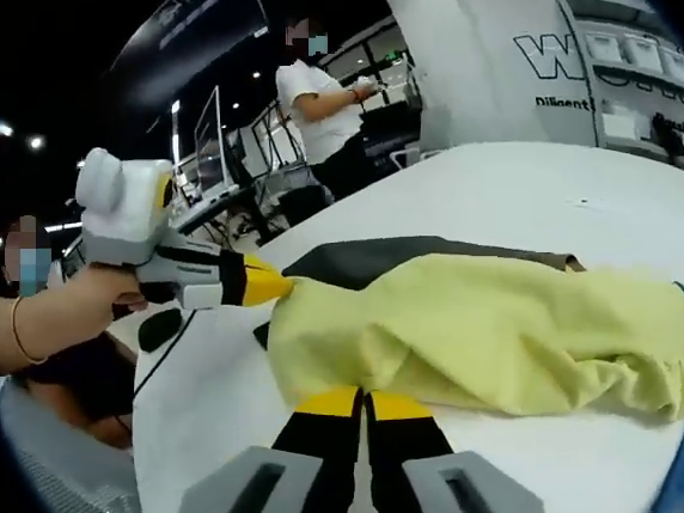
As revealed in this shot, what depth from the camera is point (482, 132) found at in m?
0.67

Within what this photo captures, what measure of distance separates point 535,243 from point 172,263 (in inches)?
11.09

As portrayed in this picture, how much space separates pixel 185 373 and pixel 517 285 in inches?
12.21

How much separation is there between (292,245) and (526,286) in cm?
34.5

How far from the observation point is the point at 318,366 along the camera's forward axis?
13.6 cm

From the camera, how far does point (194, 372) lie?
0.697 ft

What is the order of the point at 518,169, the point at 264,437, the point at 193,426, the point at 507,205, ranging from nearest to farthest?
the point at 264,437 → the point at 193,426 → the point at 507,205 → the point at 518,169

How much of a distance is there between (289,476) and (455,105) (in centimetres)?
226.2

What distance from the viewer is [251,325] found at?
0.800ft

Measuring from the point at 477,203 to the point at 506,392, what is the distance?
237 mm

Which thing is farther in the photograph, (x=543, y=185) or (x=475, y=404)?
(x=543, y=185)

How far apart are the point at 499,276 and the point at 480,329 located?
0.04 meters

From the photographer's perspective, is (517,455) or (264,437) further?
(264,437)

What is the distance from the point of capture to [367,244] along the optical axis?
0.922 feet

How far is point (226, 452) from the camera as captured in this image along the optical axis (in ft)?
0.39

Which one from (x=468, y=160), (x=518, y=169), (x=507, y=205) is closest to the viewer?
(x=507, y=205)

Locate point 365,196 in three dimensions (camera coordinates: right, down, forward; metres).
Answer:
(0.043, -0.114, 0.469)

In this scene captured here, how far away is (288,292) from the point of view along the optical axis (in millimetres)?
211

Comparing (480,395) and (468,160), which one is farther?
(468,160)

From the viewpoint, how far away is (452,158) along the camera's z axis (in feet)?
1.59

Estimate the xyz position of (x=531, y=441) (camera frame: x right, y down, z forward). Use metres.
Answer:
(0.079, 0.077, 0.061)

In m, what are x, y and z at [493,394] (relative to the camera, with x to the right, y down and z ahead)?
(0.067, 0.061, 0.086)

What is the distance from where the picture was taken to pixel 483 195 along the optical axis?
0.28 metres
